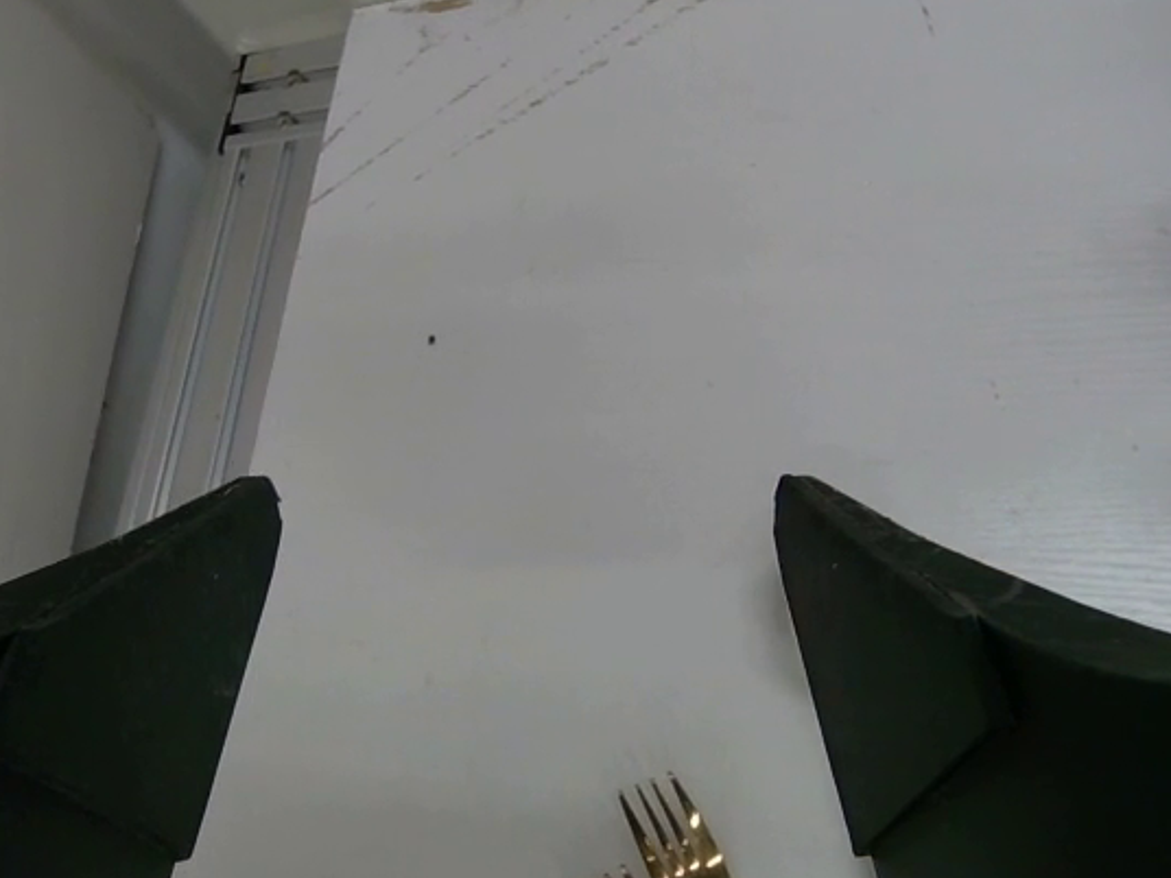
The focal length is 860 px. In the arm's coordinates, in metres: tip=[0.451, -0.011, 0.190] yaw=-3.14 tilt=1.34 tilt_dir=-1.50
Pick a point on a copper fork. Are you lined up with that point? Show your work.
Copper fork: at (684, 861)
Going straight down, the gripper lands at: (677, 650)
Error right in the image ≈ -0.001 m
Error up in the image ≈ -0.066 m
Image right, in the arm's axes = (cos(yaw), sin(yaw)) = (cos(-3.14), sin(-3.14)) = (-1.000, -0.002)
Image up, in the arm's axes = (-sin(yaw), cos(yaw)) = (0.002, -1.000)
Move = error right × image right + error up × image up = -0.001 × (-1.000, -0.002) + (-0.066) × (0.002, -1.000) = (0.001, 0.066) m
Target = tip + move = (0.451, -0.011) + (0.001, 0.066) = (0.452, 0.055) m
Distance to move = √(0.001² + 0.066²) = 0.066 m
Lined up (within 0.02 m)? 0.066 ≥ 0.02, so no
